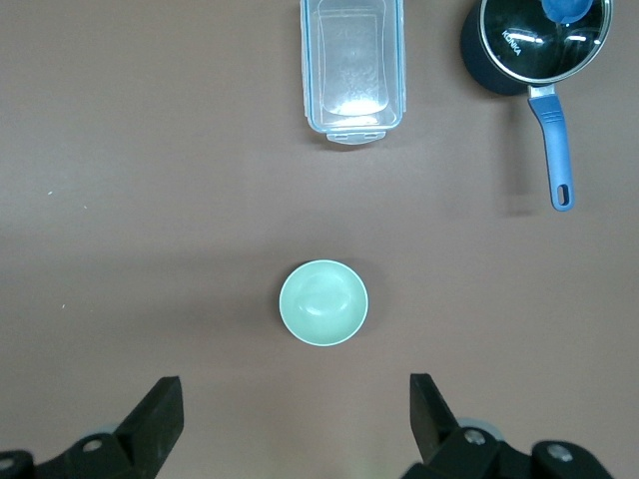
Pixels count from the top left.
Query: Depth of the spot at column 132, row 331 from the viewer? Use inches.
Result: Roughly 25.5 inches
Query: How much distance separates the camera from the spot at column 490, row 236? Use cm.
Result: Roughly 62.5 centimeters
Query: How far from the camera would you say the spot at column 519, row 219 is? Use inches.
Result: Roughly 24.5 inches
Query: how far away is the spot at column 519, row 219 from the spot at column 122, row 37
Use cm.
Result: Roughly 68.6 centimeters
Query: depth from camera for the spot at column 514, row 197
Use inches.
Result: Roughly 24.3 inches
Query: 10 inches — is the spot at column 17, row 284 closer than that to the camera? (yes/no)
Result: No
